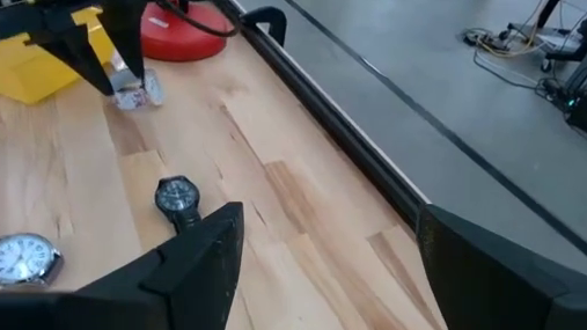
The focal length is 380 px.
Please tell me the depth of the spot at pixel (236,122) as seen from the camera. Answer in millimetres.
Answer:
Approx. 434 mm
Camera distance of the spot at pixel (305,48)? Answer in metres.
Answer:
Approx. 2.524 m
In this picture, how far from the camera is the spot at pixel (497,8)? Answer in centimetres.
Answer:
Approx. 373.2 cm
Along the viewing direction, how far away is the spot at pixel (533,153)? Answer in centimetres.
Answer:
Approx. 203.1 cm
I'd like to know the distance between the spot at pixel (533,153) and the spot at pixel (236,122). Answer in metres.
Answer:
Approx. 2.105 m
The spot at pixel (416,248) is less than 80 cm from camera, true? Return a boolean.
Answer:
True
